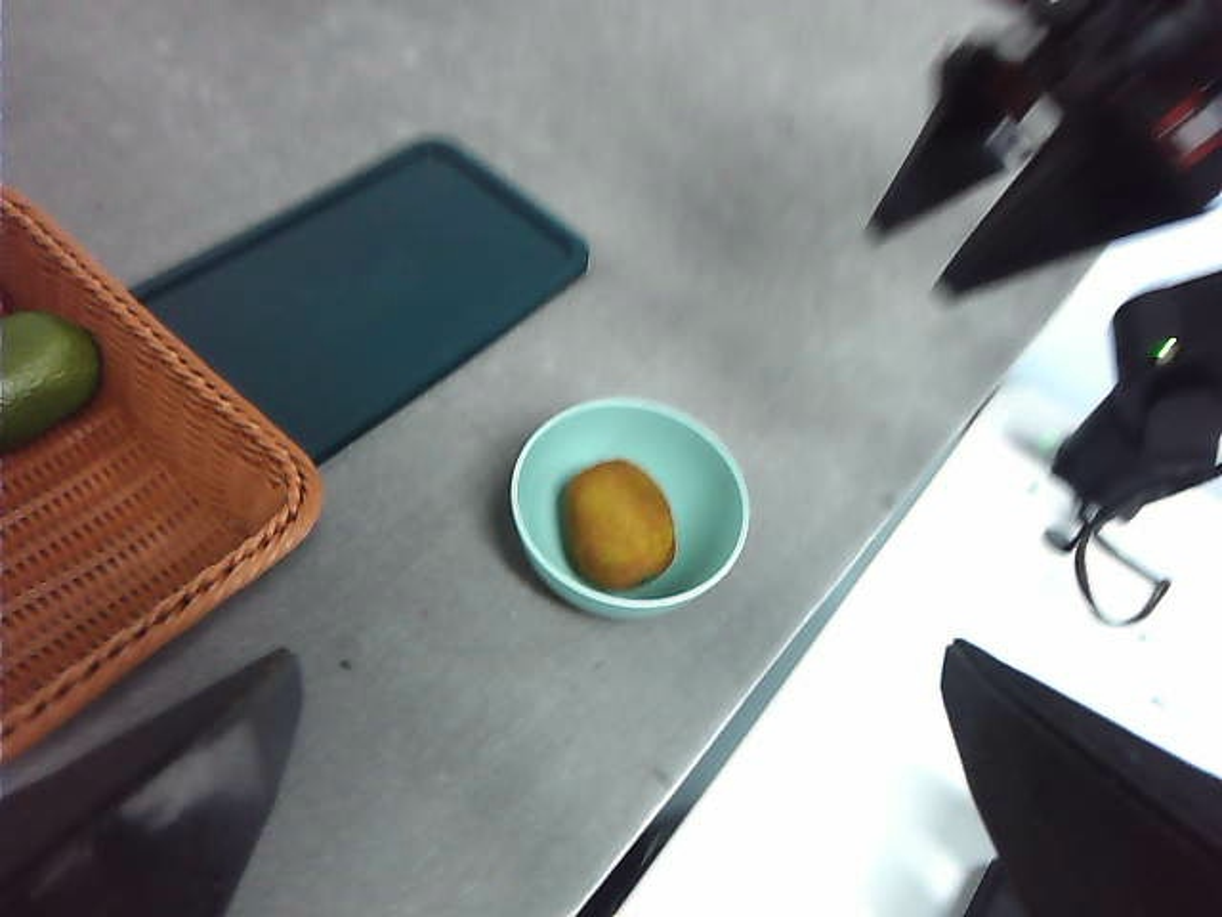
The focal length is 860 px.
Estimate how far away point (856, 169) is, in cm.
71.1
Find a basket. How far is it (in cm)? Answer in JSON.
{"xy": [134, 516], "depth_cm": 42.3}
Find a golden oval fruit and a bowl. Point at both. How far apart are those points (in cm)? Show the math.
Golden oval fruit: pixel (617, 520), depth ~ 44.2 cm
Bowl: pixel (711, 470), depth ~ 46.7 cm
Offset in the image plane ~ 5.6 cm
Depth offset = 46.7 - 44.2 = 2.5 cm
Distance = sqrt(offset in the image plane**2 + depth offset**2) = sqrt(5.6**2 + 2.5**2) = 6.1 cm
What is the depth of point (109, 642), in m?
0.340
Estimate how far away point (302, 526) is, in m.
0.384
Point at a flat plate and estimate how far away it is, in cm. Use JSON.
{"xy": [363, 287], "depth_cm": 54.5}
